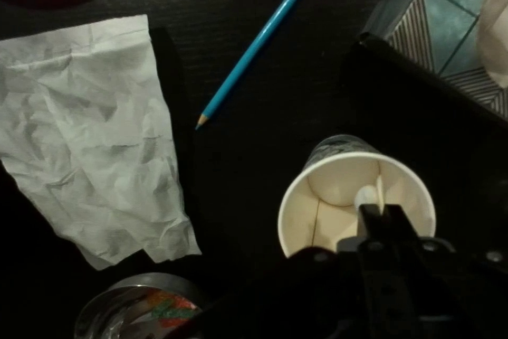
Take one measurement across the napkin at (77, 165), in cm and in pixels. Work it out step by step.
Physical size: about 19.9 cm
Endpoints: (47, 32), (101, 268)
Apparent size = sqrt((101 - 47)^2 + (268 - 32)^2) = 242 px
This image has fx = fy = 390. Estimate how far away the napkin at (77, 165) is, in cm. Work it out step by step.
Depth = focal length * physical size / apparent size = 390 * 19.9 / 242 = 32.1 cm
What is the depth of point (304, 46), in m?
0.289
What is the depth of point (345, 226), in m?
0.306
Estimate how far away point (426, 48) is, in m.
0.170
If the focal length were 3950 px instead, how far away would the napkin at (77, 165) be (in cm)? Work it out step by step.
Depth = focal length * physical size / apparent size = 3950 * 19.9 / 242 = 324.8 cm
